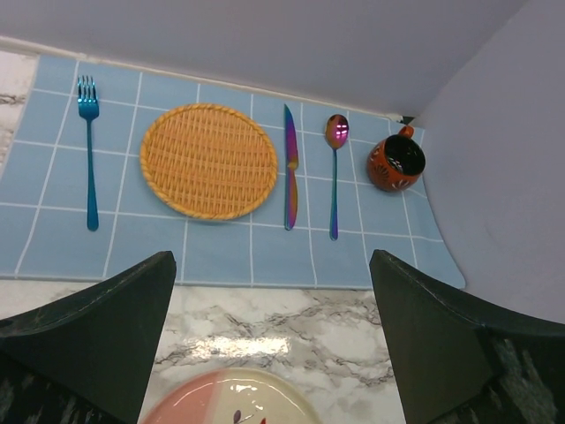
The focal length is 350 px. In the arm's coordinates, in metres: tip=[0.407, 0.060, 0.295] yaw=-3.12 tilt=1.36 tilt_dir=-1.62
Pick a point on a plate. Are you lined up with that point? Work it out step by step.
Plate: pixel (228, 395)
Spot straight below the gripper: (210, 342)
Gap right in the picture ~ 0.021 m
Gap up in the picture ~ -0.052 m
Picture right, in the arm's axes = (cos(yaw), sin(yaw)) = (cos(-3.12), sin(-3.12)) = (-1.000, -0.022)
Picture up, in the arm's axes = (-sin(yaw), cos(yaw)) = (0.022, -1.000)
Move = gap right * picture right + gap up * picture up = 0.021 * (-1.000, -0.022) + (-0.052) * (0.022, -1.000) = (-0.022, 0.052) m
Goal = tip + move = (0.407, 0.060) + (-0.022, 0.052) = (0.385, 0.112) m
Distance to move = sqrt((-0.022)**2 + 0.052**2) = 0.056 m
Lined up (within 0.02 m)? 0.056 >= 0.02, so no
